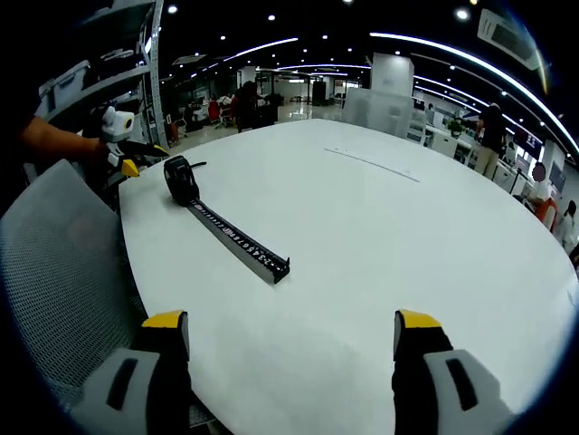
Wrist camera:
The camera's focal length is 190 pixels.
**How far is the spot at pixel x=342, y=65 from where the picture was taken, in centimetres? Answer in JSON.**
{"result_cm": 447.0}

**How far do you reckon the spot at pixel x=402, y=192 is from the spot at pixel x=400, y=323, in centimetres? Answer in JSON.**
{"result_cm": 36.1}

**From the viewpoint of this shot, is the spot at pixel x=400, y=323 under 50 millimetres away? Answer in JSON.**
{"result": false}

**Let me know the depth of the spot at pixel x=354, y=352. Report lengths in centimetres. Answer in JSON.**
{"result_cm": 14.1}

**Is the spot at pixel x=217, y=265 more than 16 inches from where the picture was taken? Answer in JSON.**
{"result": false}

